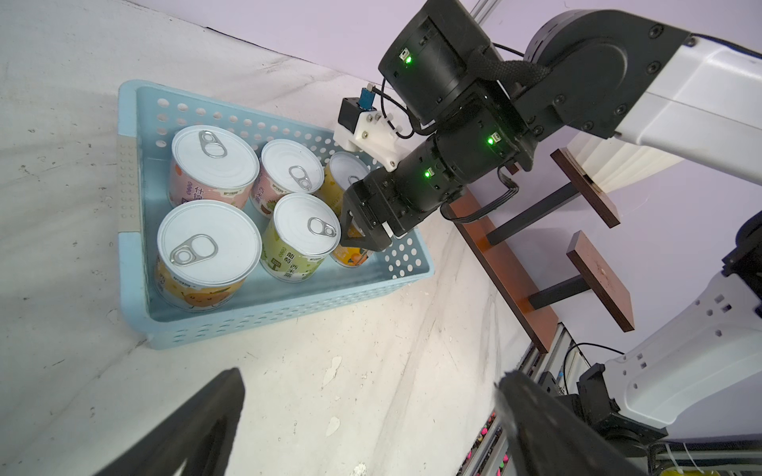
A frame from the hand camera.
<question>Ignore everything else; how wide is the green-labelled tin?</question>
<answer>6.5 cm</answer>
